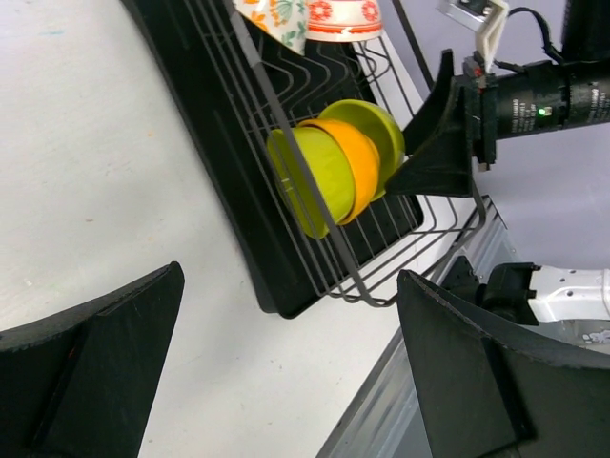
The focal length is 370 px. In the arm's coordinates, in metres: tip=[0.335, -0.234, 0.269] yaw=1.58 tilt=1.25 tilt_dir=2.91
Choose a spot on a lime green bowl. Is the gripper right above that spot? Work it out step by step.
Lime green bowl: pixel (325, 157)
Going straight down, the gripper lands at: (139, 312)
Offset right in the picture ~ 0.101 m
Offset up in the picture ~ 0.128 m
Picture right, in the arm's axes = (cos(yaw), sin(yaw)) = (cos(1.58), sin(1.58)) = (-0.009, 1.000)
Picture up, in the arm's axes = (-sin(yaw), cos(yaw)) = (-1.000, -0.009)
Move = offset right * picture right + offset up * picture up = 0.101 * (-0.009, 1.000) + 0.128 * (-1.000, -0.009) = (-0.129, 0.100) m
New position = tip + move = (0.335, -0.234) + (-0.129, 0.100) = (0.206, -0.134) m
Distance to move = sqrt((-0.129)**2 + 0.100**2) = 0.163 m
Lined up (within 0.02 m)? 0.163 >= 0.02, so no
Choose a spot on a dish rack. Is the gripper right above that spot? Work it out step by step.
Dish rack: pixel (200, 54)
Going straight down, the gripper lands at: (139, 312)
Offset right in the picture ~ 0.017 m
Offset up in the picture ~ 0.273 m
Picture right, in the arm's axes = (cos(yaw), sin(yaw)) = (cos(1.58), sin(1.58)) = (-0.009, 1.000)
Picture up, in the arm's axes = (-sin(yaw), cos(yaw)) = (-1.000, -0.009)
Move = offset right * picture right + offset up * picture up = 0.017 * (-0.009, 1.000) + 0.273 * (-1.000, -0.009) = (-0.273, 0.015) m
New position = tip + move = (0.335, -0.234) + (-0.273, 0.015) = (0.062, -0.219) m
Distance to move = sqrt((-0.273)**2 + 0.015**2) = 0.273 m
Lined up (within 0.02 m)? 0.273 >= 0.02, so no
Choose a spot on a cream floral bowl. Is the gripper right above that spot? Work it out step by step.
Cream floral bowl: pixel (280, 18)
Going straight down, the gripper lands at: (139, 312)
Offset right in the picture ~ 0.053 m
Offset up in the picture ~ 0.256 m
Picture right, in the arm's axes = (cos(yaw), sin(yaw)) = (cos(1.58), sin(1.58)) = (-0.009, 1.000)
Picture up, in the arm's axes = (-sin(yaw), cos(yaw)) = (-1.000, -0.009)
Move = offset right * picture right + offset up * picture up = 0.053 * (-0.009, 1.000) + 0.256 * (-1.000, -0.009) = (-0.256, 0.051) m
New position = tip + move = (0.335, -0.234) + (-0.256, 0.051) = (0.079, -0.183) m
Distance to move = sqrt((-0.256)**2 + 0.051**2) = 0.261 m
Lined up (within 0.02 m)? 0.261 >= 0.02, so no
